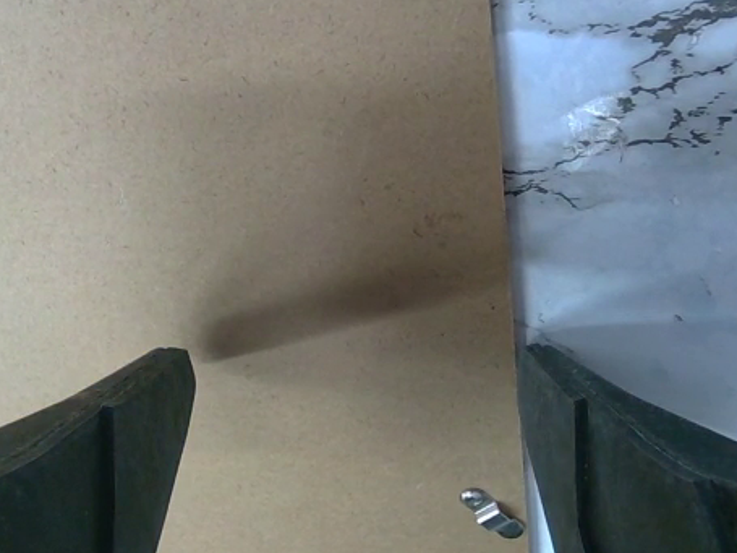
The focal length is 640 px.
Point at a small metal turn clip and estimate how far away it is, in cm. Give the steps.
Location: (489, 513)
Opposite edges: (462, 491), (517, 537)
Span in the image = sqrt((517 - 462)^2 + (537 - 491)^2) = 72 px
Physical span: about 2.2 cm
Depth = focal length * physical span / span in the image = 640 * 2.2 / 72 = 19.6 cm
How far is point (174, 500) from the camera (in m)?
0.201
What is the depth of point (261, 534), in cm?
20.4
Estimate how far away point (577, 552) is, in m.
0.108
